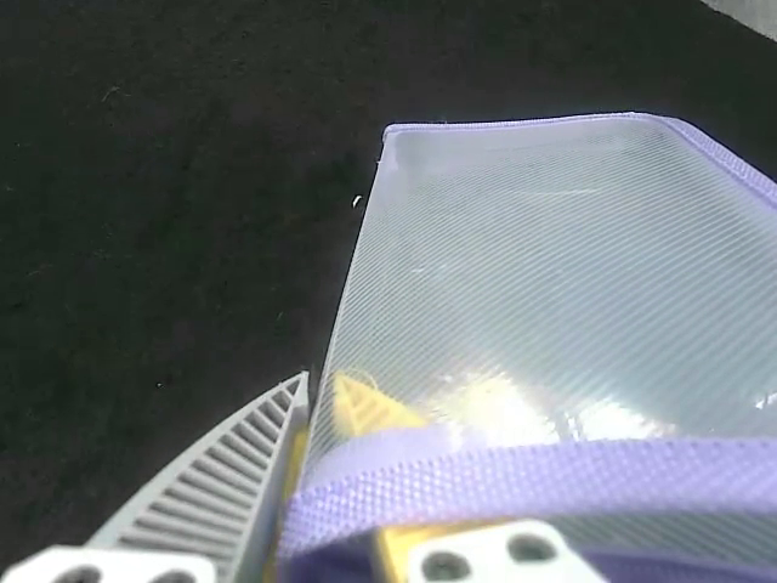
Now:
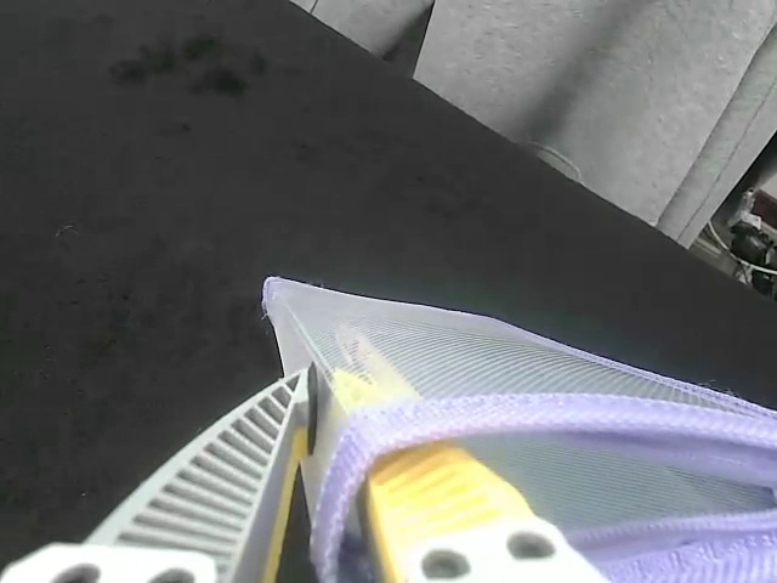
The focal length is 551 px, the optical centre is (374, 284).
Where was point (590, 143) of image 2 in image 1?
out of view
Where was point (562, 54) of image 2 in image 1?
out of view
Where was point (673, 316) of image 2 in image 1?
out of view
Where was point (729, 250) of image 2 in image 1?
out of view
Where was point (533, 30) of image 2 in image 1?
out of view
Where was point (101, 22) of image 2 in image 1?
out of view
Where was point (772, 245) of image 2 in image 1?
out of view
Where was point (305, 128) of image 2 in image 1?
out of view
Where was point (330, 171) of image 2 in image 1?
out of view
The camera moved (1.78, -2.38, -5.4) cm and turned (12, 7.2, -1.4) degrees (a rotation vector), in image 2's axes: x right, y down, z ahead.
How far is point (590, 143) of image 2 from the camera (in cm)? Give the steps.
Same point in image 1: out of view, so can't triangulate
Estimated depth ≈ 58.8 cm
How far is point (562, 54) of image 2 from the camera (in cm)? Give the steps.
Same point in image 1: out of view, so can't triangulate
Estimated depth ≈ 54.3 cm
